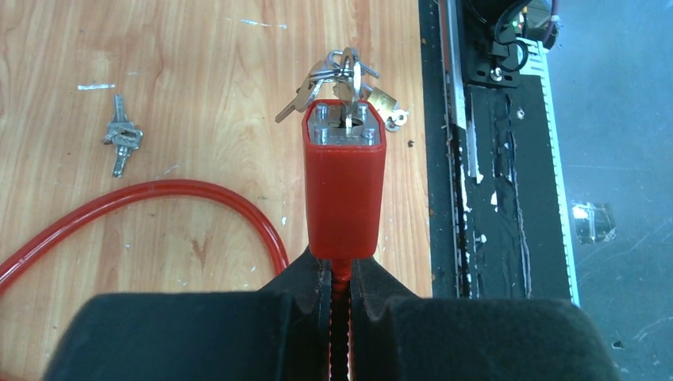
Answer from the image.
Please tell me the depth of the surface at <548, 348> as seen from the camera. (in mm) I'd estimate 31 mm.
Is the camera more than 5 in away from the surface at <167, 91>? yes
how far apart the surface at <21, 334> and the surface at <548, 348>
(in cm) About 32.2 cm, straight-line.
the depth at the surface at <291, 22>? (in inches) Roughly 13.2 in.
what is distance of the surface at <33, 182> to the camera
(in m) It's about 0.252 m away.
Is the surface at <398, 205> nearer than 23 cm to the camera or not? no
